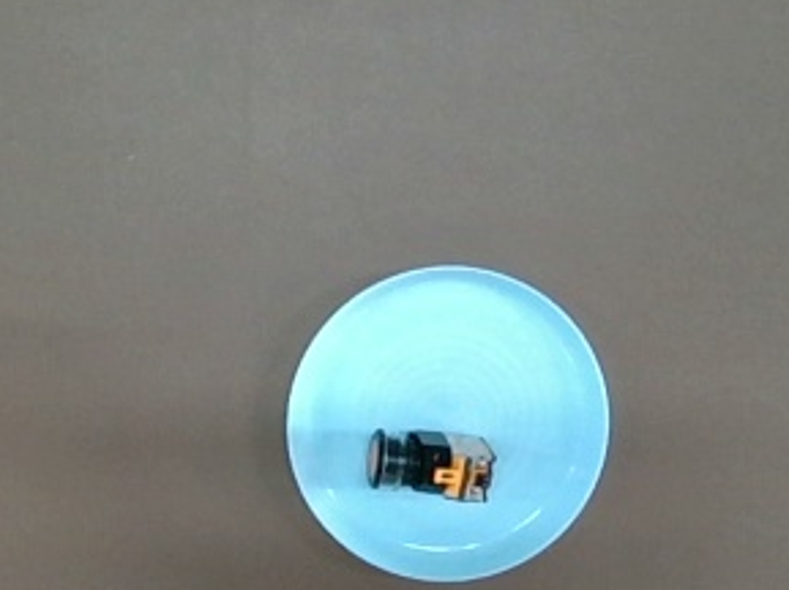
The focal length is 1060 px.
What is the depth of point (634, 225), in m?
0.61
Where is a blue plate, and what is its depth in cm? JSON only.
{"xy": [451, 348], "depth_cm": 61.7}
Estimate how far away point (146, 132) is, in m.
0.60
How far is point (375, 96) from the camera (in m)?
0.60
